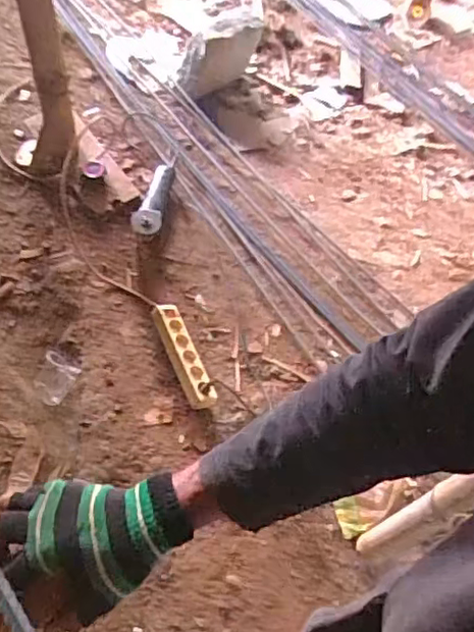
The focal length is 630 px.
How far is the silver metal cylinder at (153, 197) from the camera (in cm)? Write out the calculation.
Opposite edges: (162, 164), (144, 237)
Actual size: about 20.2 cm
Size in the image = sqrt((162 - 144)^2 + (237 - 164)^2) = 75 px
Depth = focal length * actual size / size in the image = 630 * 20.2 / 75 = 169.7 cm
